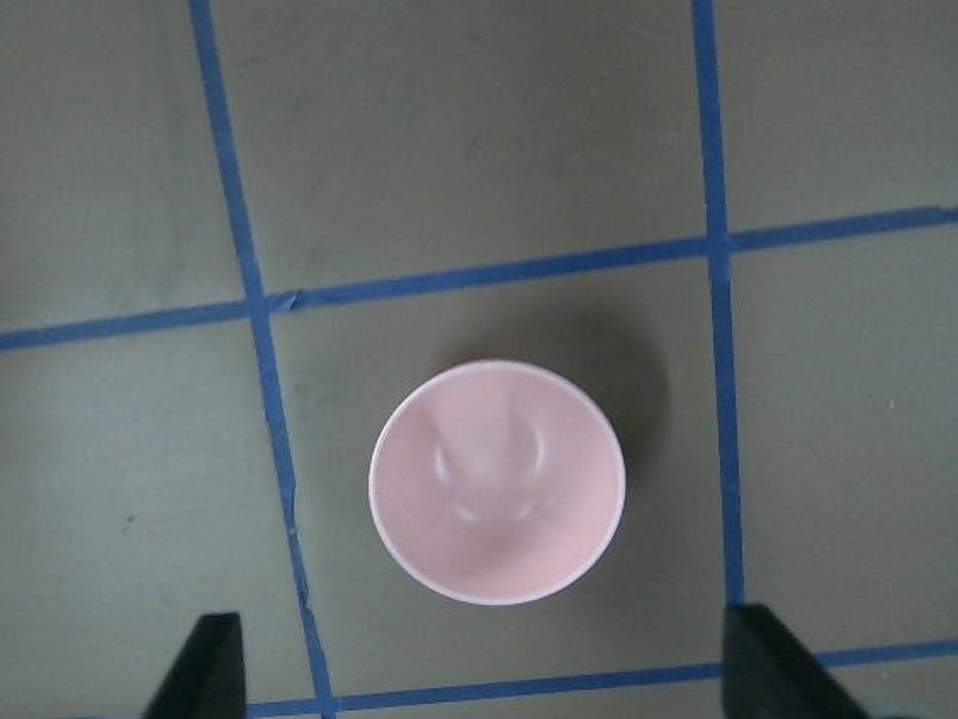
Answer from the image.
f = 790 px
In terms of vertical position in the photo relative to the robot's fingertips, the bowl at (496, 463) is further up.
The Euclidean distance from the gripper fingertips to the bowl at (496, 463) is 25.3 cm.
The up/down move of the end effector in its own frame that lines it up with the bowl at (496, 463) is 3.1 cm down.
